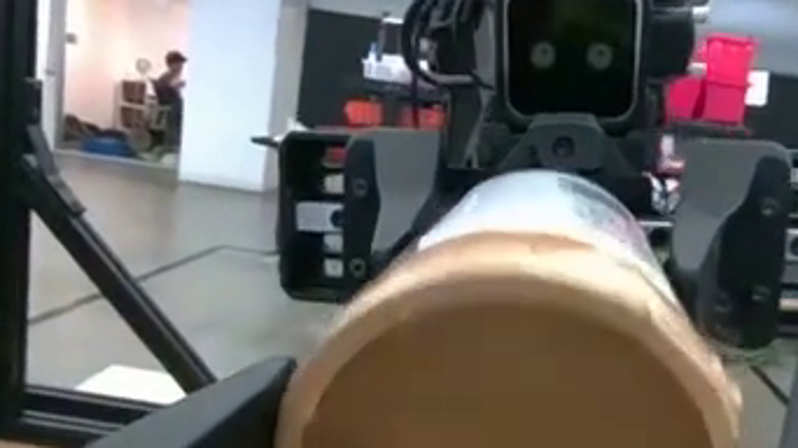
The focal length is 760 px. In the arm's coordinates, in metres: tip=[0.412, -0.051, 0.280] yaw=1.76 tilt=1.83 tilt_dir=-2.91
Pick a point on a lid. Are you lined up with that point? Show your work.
Lid: pixel (507, 425)
Going straight down, the gripper lands at: (559, 384)
Error right in the image ≈ -0.008 m
Error up in the image ≈ -0.015 m
Image right, in the arm's axes = (cos(yaw), sin(yaw)) = (cos(1.76), sin(1.76)) = (-0.188, 0.982)
Image up, in the arm's axes = (-sin(yaw), cos(yaw)) = (-0.982, -0.188)
Move = error right · image right + error up · image up = -0.008 · (-0.188, 0.982) + (-0.015) · (-0.982, -0.188) = (0.016, -0.005) m
Goal = tip + move = (0.412, -0.051) + (0.016, -0.005) = (0.428, -0.056) m
Distance to move = √(0.016² + (-0.005)²) = 0.017 m
Lined up (within 0.02 m)? 0.017 < 0.02, so yes
